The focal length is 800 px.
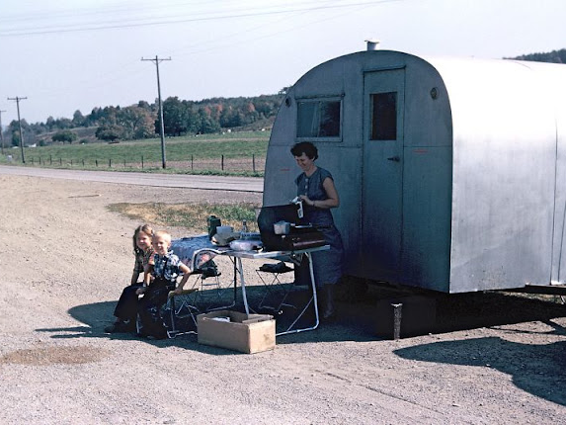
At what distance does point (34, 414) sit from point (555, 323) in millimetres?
5369

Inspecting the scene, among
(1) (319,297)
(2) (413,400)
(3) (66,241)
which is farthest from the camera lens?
(3) (66,241)

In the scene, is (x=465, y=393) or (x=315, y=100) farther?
(x=315, y=100)

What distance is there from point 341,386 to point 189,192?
19.9 m

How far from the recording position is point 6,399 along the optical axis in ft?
19.4

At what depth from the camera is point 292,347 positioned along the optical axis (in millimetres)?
7417

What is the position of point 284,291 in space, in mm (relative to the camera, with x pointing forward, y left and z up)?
(10102, -25, -993)

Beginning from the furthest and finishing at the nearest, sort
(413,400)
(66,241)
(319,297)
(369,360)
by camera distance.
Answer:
(66,241) > (319,297) > (369,360) > (413,400)

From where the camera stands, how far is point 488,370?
6588 mm

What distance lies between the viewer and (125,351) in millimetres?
7261

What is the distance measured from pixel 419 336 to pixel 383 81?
2.66 meters

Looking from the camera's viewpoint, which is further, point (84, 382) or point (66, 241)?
point (66, 241)

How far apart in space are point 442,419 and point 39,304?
5.61 metres

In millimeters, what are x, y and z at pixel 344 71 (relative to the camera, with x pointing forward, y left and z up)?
(8836, -678, 1559)

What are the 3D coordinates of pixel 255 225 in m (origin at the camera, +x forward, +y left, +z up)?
(14.88, 0.51, -0.25)

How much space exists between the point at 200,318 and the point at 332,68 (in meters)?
3.27

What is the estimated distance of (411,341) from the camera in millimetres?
7598

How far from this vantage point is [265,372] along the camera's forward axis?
259 inches

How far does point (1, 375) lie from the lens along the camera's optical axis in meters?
6.54

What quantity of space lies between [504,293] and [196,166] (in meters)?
39.8

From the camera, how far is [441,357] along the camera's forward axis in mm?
6986

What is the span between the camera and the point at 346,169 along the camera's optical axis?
28.8ft
